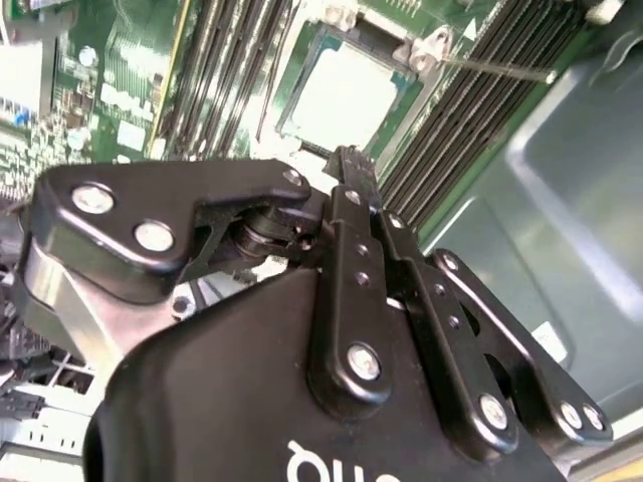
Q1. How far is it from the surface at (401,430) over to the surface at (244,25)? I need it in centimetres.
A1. approx. 18.3 centimetres

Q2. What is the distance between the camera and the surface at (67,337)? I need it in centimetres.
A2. approx. 8.0 centimetres

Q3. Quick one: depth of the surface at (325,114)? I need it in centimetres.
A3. approx. 20.5 centimetres

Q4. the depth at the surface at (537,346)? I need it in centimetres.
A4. approx. 10.8 centimetres

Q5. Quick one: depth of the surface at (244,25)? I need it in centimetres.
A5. approx. 18.4 centimetres

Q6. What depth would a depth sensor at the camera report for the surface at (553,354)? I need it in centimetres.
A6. approx. 15.2 centimetres

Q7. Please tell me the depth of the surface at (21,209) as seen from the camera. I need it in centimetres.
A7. approx. 24.0 centimetres

